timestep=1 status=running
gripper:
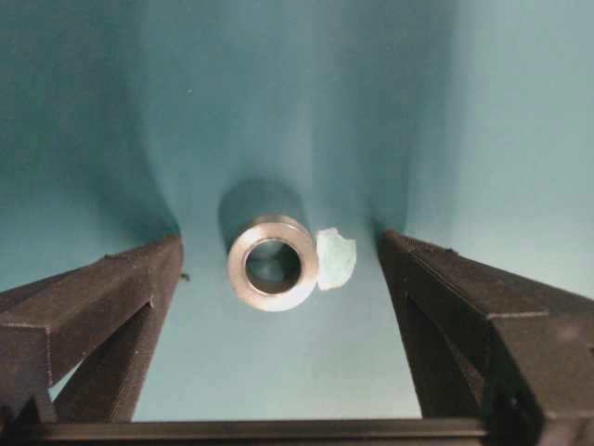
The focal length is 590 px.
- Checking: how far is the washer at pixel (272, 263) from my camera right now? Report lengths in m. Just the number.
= 0.169
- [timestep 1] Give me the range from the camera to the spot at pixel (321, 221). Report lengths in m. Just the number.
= 0.167
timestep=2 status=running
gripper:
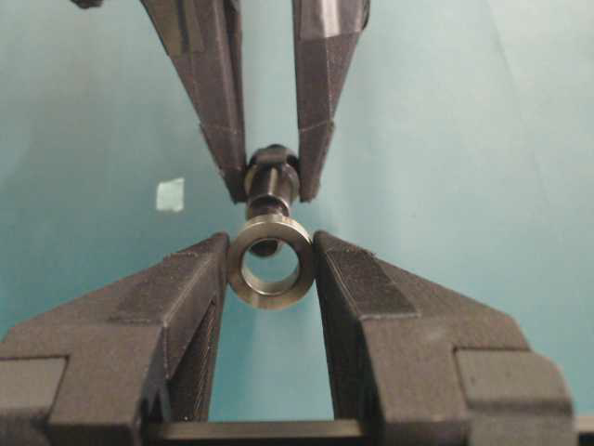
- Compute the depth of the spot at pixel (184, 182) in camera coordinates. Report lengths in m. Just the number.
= 0.240
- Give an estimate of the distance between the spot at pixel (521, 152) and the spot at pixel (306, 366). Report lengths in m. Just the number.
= 0.138
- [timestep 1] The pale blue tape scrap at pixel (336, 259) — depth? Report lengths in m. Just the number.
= 0.170
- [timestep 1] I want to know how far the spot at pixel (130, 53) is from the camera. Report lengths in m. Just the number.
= 0.156
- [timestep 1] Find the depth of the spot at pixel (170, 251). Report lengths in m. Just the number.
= 0.159
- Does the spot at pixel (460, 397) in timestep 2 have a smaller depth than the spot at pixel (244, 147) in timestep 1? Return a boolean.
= true
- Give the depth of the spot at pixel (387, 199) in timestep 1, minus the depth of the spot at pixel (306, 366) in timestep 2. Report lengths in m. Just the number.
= -0.046
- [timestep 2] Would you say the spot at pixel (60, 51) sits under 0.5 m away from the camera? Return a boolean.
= true
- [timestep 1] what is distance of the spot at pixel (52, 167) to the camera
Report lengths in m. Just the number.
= 0.163
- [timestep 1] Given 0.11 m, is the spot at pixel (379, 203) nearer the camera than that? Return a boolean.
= false
